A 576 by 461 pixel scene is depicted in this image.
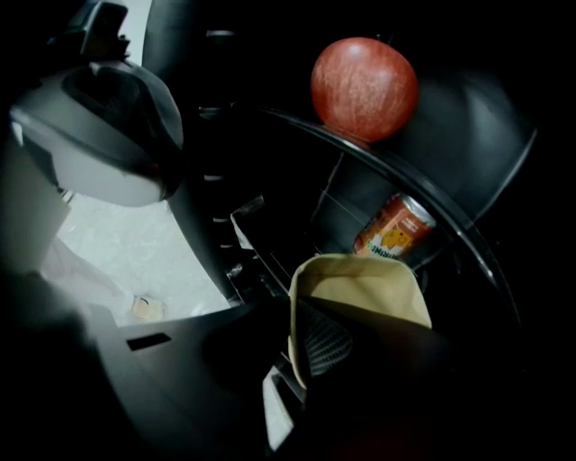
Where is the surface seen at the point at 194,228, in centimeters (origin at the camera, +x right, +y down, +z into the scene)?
(-13.6, -0.2, 17.1)

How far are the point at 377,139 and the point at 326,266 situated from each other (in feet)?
0.383

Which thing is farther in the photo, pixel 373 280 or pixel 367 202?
pixel 367 202

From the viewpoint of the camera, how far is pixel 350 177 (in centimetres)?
25.6

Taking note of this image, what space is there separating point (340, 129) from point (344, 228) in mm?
261

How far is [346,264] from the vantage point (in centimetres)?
13.4

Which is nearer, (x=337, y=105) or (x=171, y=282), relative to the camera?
(x=337, y=105)

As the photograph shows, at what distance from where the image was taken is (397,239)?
5.14 inches

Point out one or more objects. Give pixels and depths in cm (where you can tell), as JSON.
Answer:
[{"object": "container", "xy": [360, 279], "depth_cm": 14.6}, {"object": "apple", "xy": [364, 87]}]

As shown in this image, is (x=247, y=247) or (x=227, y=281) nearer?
(x=247, y=247)

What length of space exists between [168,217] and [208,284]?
0.509m

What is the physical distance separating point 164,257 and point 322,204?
754mm

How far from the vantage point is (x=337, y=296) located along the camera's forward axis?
13.3 cm

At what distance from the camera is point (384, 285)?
0.148 meters

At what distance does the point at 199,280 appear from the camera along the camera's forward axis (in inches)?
20.03

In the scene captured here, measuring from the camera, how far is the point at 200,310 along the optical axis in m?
0.440

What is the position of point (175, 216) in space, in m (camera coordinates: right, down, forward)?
(-0.144, -0.016, 0.141)

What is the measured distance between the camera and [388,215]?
0.137 metres
